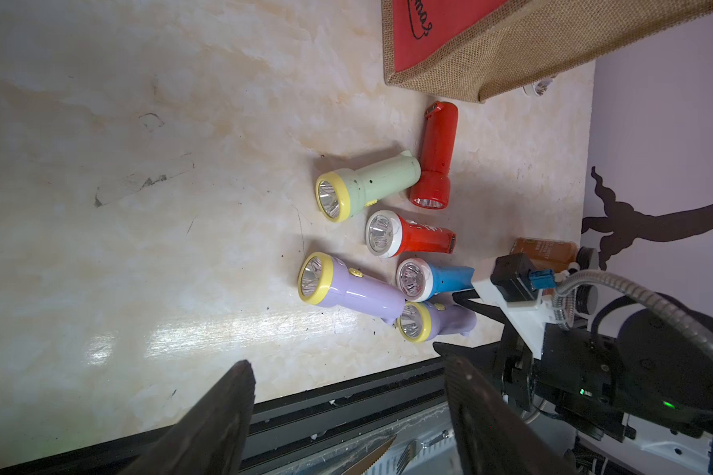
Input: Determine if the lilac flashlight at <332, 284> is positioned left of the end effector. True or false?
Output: True
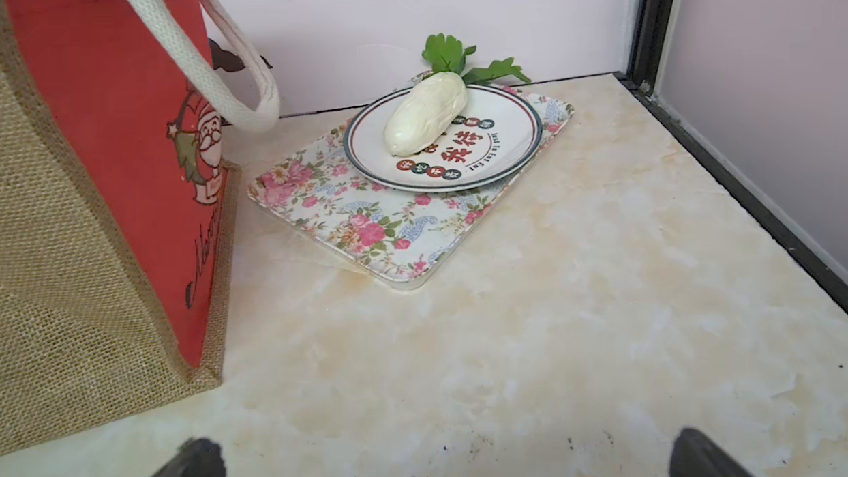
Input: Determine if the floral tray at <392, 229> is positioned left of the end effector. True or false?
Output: True
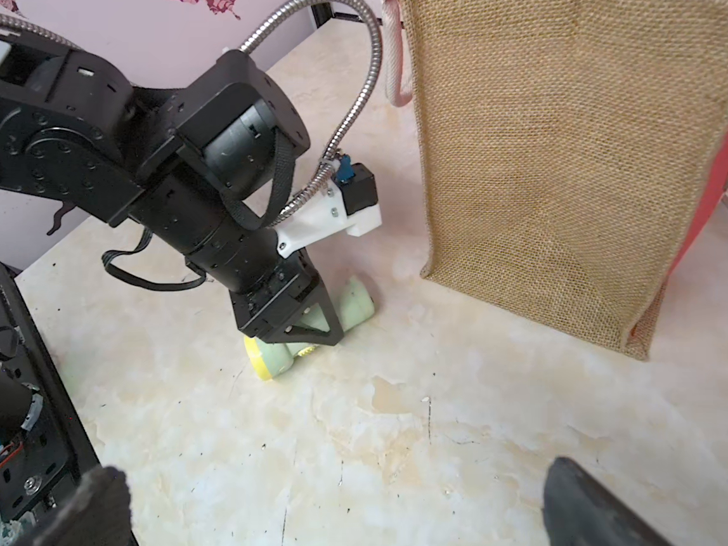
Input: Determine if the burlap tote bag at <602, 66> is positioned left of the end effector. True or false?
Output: False
